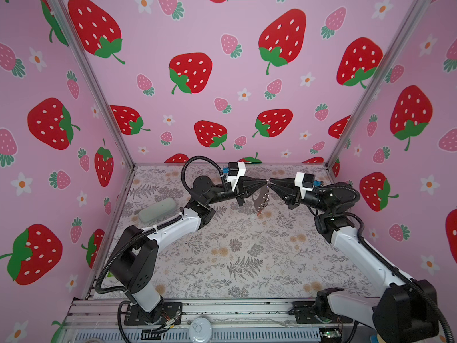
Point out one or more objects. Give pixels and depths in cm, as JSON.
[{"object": "white round knob", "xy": [200, 329], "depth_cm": 67.7}, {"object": "aluminium front rail", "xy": [85, 313], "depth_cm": 76.9}]
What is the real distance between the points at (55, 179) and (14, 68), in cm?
32.7
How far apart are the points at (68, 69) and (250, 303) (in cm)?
110.4
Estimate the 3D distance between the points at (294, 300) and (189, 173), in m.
0.793
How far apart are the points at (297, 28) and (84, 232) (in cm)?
112.9
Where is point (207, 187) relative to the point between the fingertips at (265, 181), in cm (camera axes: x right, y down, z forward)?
-17.9, 1.8, -6.9
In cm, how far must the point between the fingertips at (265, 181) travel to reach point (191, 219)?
25.8
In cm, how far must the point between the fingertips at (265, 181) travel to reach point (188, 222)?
27.0
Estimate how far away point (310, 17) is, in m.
0.743
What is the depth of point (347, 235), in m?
0.547
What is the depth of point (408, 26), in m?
0.730
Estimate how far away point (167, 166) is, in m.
1.242
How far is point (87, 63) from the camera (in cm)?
82.3
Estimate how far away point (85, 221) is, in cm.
84.2
